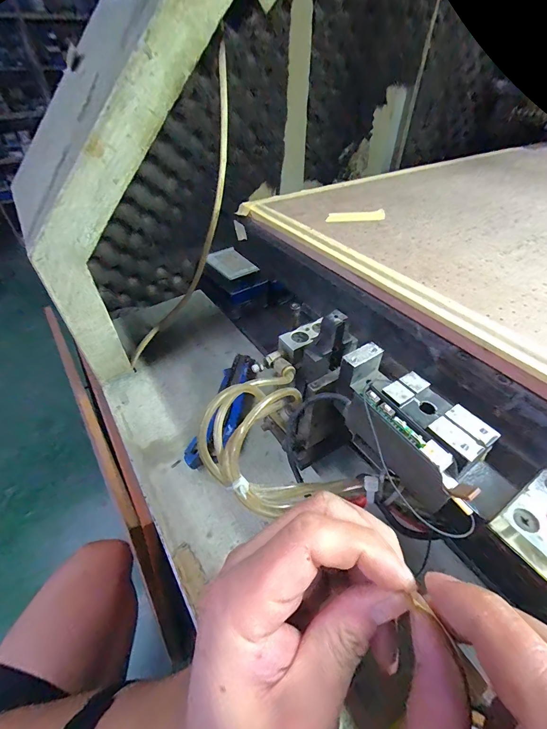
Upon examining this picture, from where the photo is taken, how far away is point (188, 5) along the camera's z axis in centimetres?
23.7

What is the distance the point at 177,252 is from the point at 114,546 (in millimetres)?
515

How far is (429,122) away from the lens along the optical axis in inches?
28.42

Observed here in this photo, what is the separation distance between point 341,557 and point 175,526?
7.68 inches

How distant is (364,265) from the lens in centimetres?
23.2

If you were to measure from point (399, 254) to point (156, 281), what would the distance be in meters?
0.474

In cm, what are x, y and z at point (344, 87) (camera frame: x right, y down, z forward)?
(12.5, -48.9, 57.1)

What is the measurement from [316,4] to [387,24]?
16.5cm

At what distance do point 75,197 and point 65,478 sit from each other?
41.04 inches

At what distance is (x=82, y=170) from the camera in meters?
0.263

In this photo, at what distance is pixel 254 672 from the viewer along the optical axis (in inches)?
4.75

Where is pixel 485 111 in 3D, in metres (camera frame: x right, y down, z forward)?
(0.521, -0.622, 0.797)

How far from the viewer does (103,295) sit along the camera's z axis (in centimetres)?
55.5

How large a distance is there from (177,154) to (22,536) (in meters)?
1.078

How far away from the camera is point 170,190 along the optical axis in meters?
0.514

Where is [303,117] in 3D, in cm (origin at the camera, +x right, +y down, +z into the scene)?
(5.0, -41.8, 54.9)

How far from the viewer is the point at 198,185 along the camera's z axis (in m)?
0.535

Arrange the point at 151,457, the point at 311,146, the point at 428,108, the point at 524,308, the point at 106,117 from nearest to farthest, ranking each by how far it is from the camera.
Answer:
the point at 524,308, the point at 106,117, the point at 151,457, the point at 311,146, the point at 428,108

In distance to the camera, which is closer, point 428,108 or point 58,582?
point 58,582

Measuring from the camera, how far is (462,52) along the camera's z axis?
2.157ft

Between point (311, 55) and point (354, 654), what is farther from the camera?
point (311, 55)

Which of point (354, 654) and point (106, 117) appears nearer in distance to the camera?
point (354, 654)

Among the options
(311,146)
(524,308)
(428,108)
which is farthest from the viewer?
(428,108)
